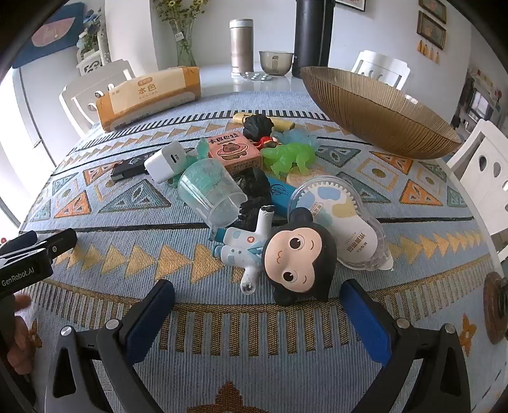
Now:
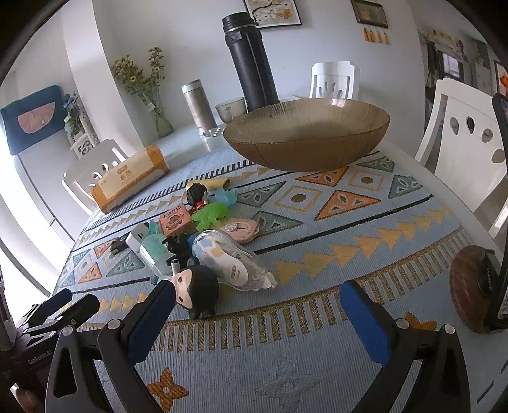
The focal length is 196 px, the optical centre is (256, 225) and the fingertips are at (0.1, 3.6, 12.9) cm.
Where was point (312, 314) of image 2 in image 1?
[412, 304]
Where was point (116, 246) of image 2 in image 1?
[120, 170]
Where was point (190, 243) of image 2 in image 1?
[274, 186]
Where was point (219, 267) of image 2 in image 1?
[334, 233]
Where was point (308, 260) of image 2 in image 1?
[404, 245]
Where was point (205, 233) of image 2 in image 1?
[324, 178]
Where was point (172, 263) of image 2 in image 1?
[264, 211]
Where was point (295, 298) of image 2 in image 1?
[399, 284]
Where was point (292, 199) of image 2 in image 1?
[373, 171]
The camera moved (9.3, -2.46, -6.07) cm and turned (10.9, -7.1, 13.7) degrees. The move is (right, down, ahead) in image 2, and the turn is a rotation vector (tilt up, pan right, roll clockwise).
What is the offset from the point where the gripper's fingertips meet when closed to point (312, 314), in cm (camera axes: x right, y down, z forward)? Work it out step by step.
Same point in image 1: (412, 304)
Lens distortion: too large to triangulate
Estimated depth ≈ 13.4 cm
Right of the camera ≈ 4.3 cm
Down from the camera ≈ 6.7 cm
Offset = (right, down, depth) − fingertips = (4.3, 6.7, 13.4) − (0.1, 3.6, 12.9) = (4.2, 3.1, 0.5) cm
Between the fingers? no
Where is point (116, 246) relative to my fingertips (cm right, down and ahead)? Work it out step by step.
Same point in image 1: (120, 170)
Lens distortion: too large to triangulate
Estimated depth ≈ 25.2 cm
Right of the camera ≈ -22.2 cm
Down from the camera ≈ 3.3 cm
Offset = (right, down, depth) − fingertips = (-22.2, 3.3, 25.2) − (0.1, 3.6, 12.9) = (-22.3, -0.3, 12.3) cm
Between the fingers? no
